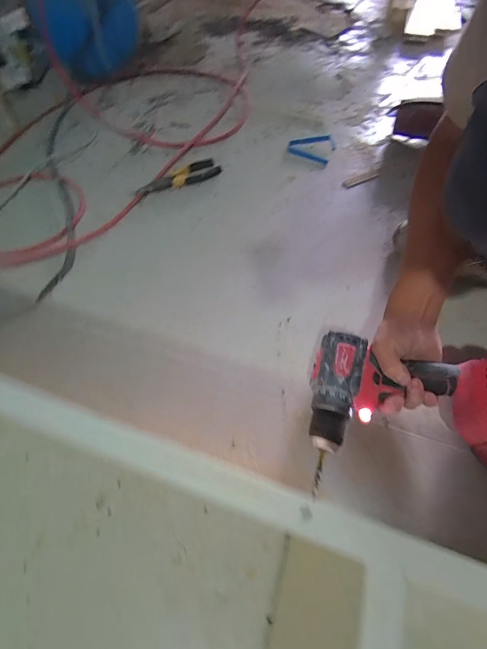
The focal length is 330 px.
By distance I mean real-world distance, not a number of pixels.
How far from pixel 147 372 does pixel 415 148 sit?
74.8cm

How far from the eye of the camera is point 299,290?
1.795 ft

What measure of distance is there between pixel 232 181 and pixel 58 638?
71.8 centimetres

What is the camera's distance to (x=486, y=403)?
1.209 ft

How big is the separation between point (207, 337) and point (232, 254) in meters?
0.177

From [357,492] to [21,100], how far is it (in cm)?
111.9

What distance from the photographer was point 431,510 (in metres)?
0.405

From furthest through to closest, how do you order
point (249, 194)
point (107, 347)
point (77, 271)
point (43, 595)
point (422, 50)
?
point (422, 50), point (249, 194), point (77, 271), point (107, 347), point (43, 595)

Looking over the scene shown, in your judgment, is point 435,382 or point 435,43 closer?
point 435,382

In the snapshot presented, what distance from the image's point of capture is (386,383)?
0.403 m

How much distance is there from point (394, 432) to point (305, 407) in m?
0.117

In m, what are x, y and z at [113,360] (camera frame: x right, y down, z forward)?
(-0.198, 0.053, 0.491)

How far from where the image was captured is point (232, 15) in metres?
1.163

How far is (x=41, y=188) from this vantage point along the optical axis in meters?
0.645

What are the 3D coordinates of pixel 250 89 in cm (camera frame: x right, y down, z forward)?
(1.7, -64.4, 86.4)

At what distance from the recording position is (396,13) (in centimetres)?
98.5

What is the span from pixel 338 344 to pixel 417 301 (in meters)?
0.114

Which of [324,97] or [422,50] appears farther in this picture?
[422,50]

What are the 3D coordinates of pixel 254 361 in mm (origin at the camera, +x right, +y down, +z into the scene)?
(15, 53, 488)

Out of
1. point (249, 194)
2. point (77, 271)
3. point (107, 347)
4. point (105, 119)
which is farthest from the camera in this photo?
point (105, 119)

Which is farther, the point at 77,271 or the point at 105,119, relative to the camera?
the point at 105,119

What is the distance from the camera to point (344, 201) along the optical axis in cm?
66.2

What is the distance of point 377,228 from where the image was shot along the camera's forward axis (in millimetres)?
623
